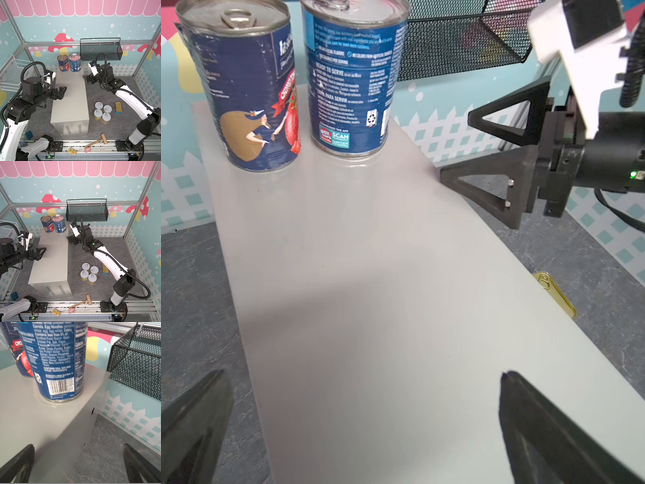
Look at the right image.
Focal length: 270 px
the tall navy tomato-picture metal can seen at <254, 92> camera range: 19.8 cm
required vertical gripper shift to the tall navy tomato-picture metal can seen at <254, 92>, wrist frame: up by 8.5 cm
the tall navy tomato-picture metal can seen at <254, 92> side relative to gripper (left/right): left
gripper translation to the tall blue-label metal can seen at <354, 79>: left by 0.4 cm, up by 9.3 cm and forward by 18.1 cm
